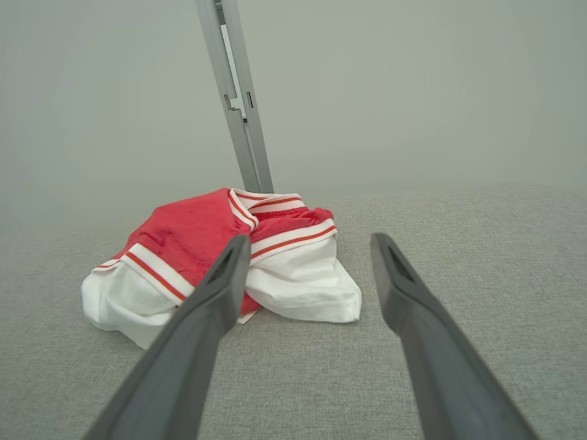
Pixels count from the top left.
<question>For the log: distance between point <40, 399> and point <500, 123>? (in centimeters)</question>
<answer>The distance is about 89 cm.</answer>
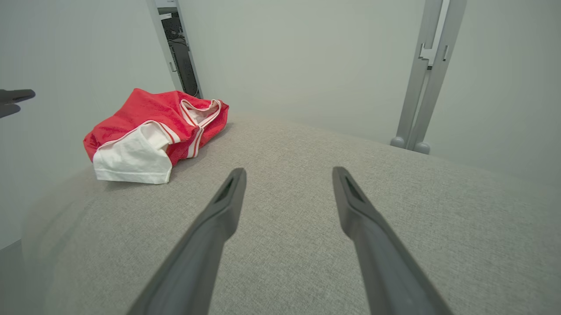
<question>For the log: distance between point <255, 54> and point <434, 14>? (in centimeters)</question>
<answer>The distance is about 58 cm.</answer>
